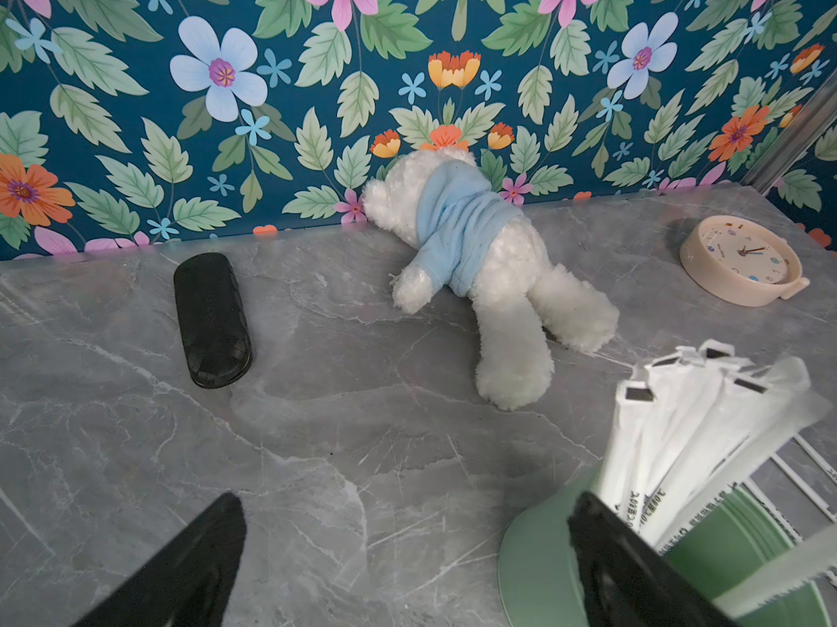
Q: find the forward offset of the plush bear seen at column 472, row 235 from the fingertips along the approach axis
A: Roughly 29.4 centimetres ahead of the tips.
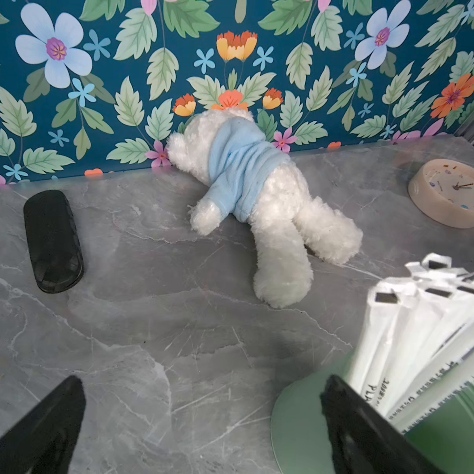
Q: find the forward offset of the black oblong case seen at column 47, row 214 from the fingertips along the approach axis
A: Roughly 29.1 centimetres ahead of the tips.
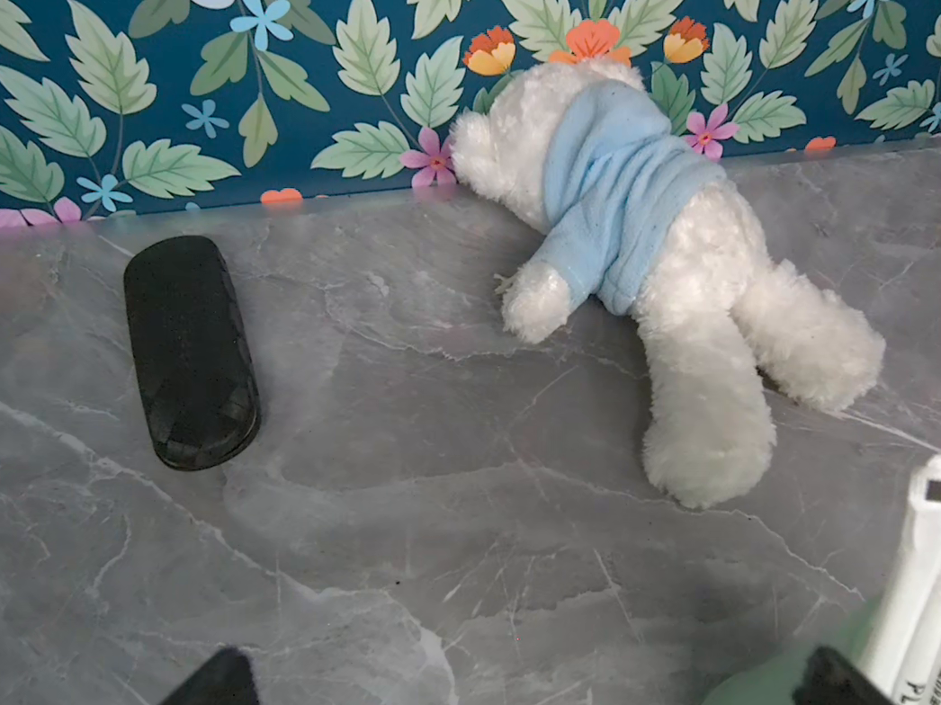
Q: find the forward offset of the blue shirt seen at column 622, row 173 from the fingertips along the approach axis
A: Roughly 30.7 centimetres ahead of the tips.
